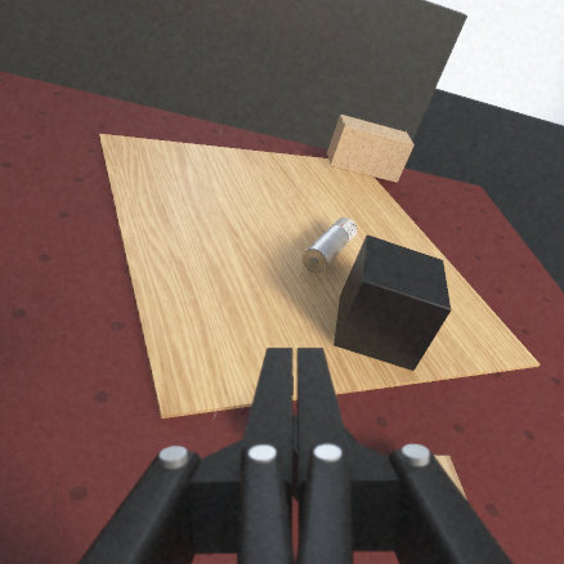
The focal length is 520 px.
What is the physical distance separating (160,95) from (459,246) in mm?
562

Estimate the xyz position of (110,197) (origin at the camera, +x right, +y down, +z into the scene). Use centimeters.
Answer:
(-13.6, -6.7, 41.9)

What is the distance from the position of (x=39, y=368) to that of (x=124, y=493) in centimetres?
8.5

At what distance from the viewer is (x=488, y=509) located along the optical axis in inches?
11.06

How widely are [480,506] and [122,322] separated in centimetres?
23.2

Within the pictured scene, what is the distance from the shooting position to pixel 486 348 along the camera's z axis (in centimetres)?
39.2

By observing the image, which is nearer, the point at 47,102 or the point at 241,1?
the point at 47,102

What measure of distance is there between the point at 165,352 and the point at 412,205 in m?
0.359

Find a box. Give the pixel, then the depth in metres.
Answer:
(368,148), 0.569 metres

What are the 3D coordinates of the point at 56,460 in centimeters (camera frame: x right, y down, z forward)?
(-10.3, 8.1, 24.2)

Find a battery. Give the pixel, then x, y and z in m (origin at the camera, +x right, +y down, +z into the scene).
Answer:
(329, 245), at (0.037, -0.029, 0.408)

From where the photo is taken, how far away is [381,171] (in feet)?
1.925

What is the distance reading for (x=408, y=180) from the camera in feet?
2.030

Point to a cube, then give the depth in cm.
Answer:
(392, 303), 32.0 cm

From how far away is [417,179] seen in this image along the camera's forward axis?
0.630 m

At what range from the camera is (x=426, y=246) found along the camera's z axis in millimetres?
495

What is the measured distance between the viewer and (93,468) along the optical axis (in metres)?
0.243

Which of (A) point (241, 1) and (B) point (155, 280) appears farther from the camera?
(A) point (241, 1)

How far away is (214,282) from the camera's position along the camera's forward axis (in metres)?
0.367
